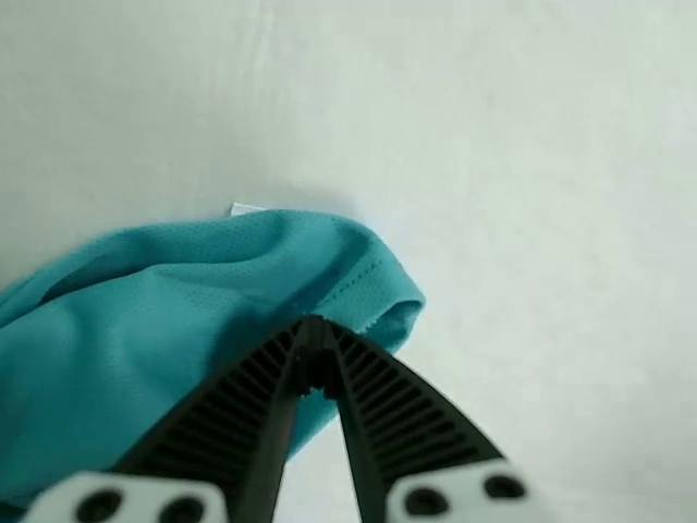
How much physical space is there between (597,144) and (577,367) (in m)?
0.072

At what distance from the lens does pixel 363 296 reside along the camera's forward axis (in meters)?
0.133

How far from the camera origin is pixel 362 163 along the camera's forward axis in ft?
0.480

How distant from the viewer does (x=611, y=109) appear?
0.473 ft

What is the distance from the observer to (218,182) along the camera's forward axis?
0.482 ft

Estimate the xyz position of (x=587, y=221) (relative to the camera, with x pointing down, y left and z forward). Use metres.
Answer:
(-0.012, -0.073, 0.152)

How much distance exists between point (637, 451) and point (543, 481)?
0.110 ft

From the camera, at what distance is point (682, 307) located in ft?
0.520

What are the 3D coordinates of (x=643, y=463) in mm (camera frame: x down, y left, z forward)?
(71, -102, 171)

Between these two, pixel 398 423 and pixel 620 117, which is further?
pixel 620 117

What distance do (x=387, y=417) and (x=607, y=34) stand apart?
12.4 cm

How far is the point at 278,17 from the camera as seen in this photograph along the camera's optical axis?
13.7cm

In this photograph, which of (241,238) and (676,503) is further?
(676,503)

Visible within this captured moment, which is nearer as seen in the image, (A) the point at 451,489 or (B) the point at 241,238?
(A) the point at 451,489

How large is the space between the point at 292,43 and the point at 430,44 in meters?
0.039

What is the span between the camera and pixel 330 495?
17.3 cm

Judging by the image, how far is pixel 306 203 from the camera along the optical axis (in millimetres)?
149

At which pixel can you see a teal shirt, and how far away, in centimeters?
(164, 316), 13.4 centimeters
